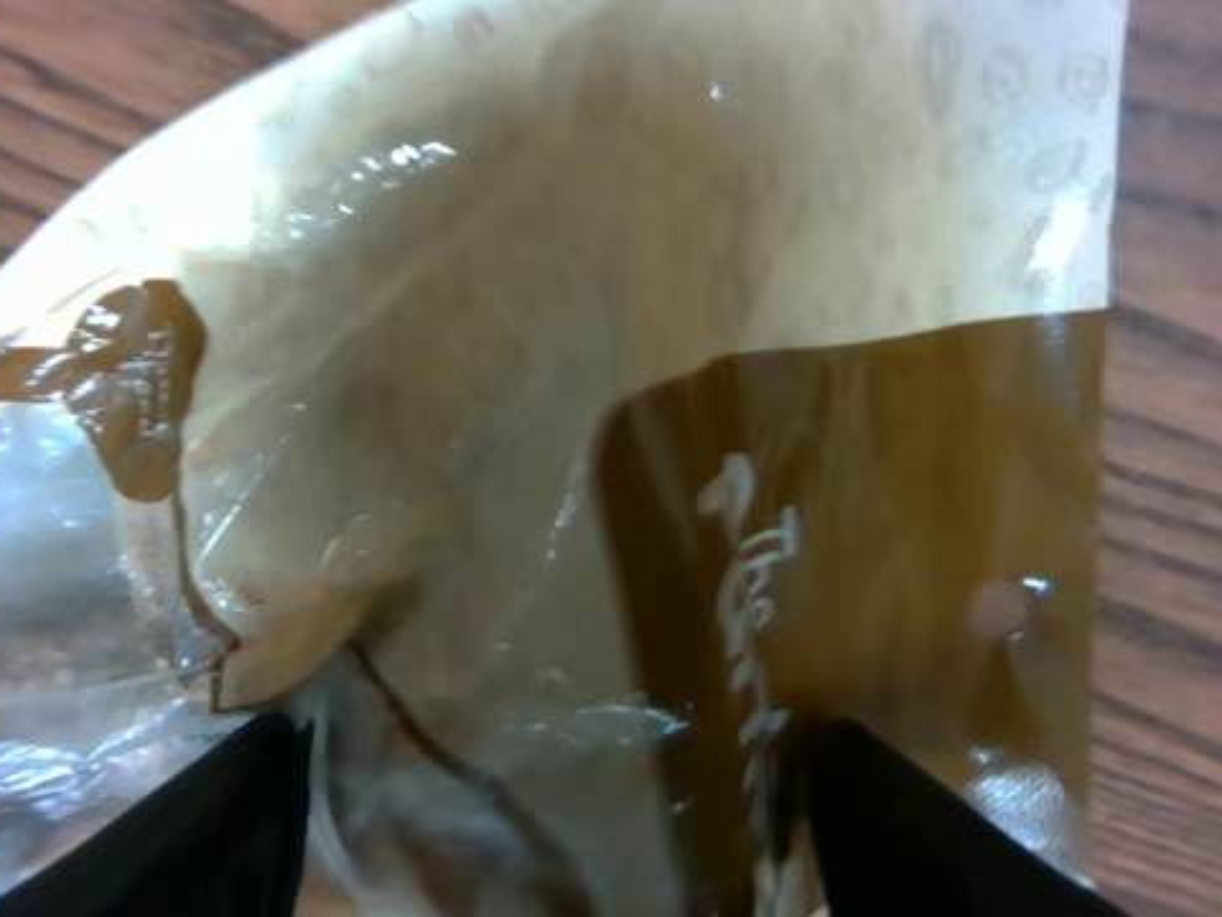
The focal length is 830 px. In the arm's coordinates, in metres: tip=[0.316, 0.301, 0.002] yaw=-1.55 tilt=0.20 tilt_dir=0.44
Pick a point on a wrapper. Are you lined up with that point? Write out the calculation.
Wrapper: pixel (500, 421)
Spot straight below the gripper: (567, 748)
Offset right in the image ≈ -0.008 m
Offset up in the image ≈ 0.038 m
Image right, in the arm's axes = (cos(yaw), sin(yaw)) = (cos(-1.55), sin(-1.55)) = (0.021, -1.000)
Image up, in the arm's axes = (-sin(yaw), cos(yaw)) = (1.000, 0.021)
Move = offset right × image right + offset up × image up = -0.008 × (0.021, -1.000) + 0.038 × (1.000, 0.021) = (0.038, 0.009) m
New position = tip + move = (0.316, 0.301) + (0.038, 0.009) = (0.354, 0.310) m
Length of the move = √(0.038² + 0.009²) = 0.039 m
Lined up (within 0.02 m)? 0.039 ≥ 0.02, so no
